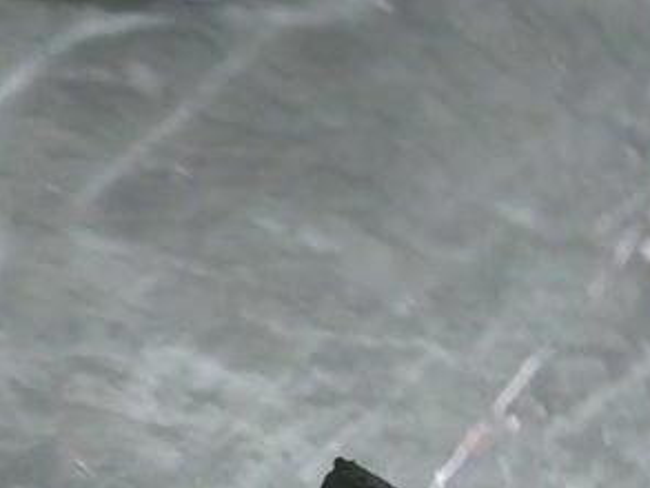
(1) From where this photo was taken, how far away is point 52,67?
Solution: 0.199 metres
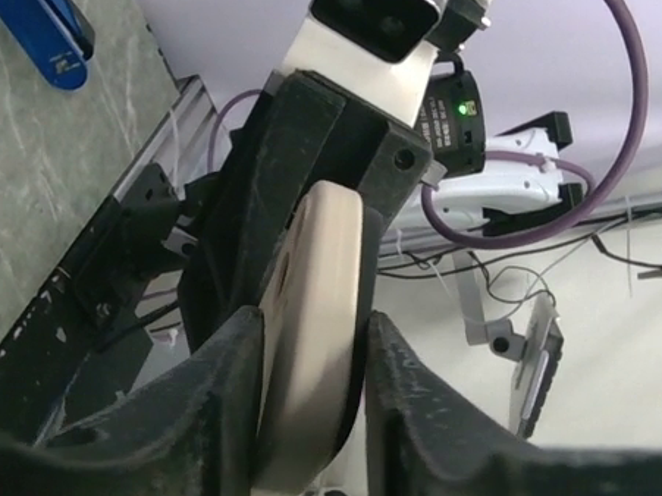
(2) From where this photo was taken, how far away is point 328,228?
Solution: 0.139 metres
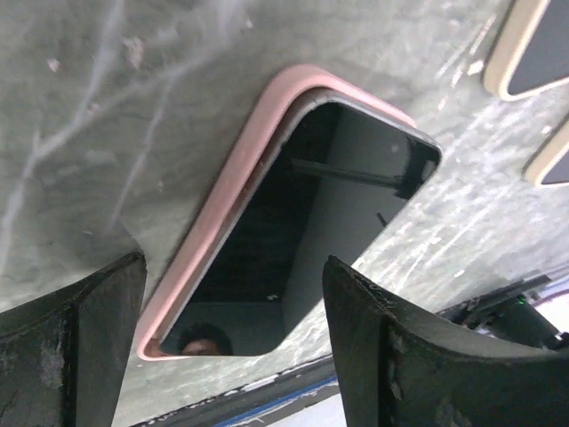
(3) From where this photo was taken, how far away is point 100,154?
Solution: 0.109 metres
